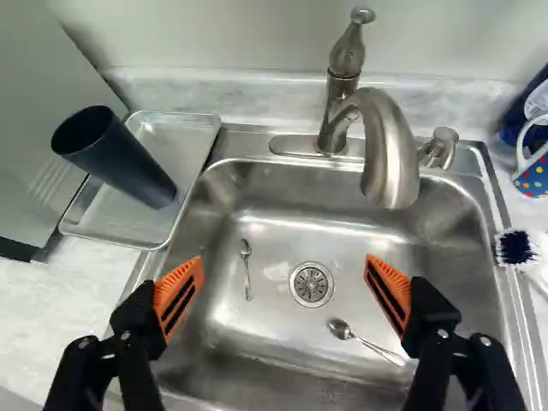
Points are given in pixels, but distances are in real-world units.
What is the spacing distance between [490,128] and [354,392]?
584 mm

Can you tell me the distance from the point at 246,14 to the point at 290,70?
11.5cm

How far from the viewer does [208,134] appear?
0.47 metres

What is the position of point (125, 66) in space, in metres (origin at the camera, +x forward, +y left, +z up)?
(0.452, 0.353, 0.332)

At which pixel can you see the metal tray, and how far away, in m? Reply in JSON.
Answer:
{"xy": [150, 222], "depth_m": 0.386}

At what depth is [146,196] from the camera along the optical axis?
360 millimetres

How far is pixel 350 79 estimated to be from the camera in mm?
284

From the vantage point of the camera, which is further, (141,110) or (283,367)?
(141,110)

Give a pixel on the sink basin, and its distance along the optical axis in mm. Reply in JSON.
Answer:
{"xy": [282, 230], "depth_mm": 581}

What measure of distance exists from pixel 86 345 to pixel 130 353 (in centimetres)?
2.5

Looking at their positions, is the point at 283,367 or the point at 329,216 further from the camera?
the point at 329,216

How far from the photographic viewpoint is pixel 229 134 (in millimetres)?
472

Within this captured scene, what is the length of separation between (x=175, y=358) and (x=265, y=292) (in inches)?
9.07

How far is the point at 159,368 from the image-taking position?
30.3 centimetres

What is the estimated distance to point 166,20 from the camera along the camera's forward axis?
0.36 m

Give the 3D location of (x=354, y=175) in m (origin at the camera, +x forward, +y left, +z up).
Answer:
(0.418, -0.150, 0.078)

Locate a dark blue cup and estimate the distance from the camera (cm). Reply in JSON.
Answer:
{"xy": [115, 157], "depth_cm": 27.6}

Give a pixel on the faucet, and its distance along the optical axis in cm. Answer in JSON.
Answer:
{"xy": [387, 150], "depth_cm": 17.9}

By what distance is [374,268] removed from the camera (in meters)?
0.16

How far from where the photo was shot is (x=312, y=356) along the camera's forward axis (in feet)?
1.49

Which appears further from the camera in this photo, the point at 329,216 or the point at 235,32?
the point at 329,216
